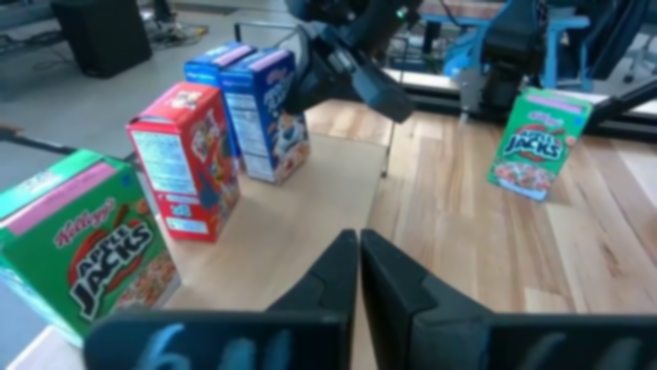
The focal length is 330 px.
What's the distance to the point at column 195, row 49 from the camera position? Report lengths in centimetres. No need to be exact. 363 cm
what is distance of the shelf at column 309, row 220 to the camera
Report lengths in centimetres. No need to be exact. 33 cm
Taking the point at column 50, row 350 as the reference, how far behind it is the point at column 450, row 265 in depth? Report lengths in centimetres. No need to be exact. 12 cm
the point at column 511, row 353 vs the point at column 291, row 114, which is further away the point at column 291, row 114
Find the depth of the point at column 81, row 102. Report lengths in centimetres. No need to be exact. 264 cm
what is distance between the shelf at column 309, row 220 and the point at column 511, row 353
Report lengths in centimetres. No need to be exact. 30 cm
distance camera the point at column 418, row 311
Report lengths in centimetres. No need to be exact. 6 cm
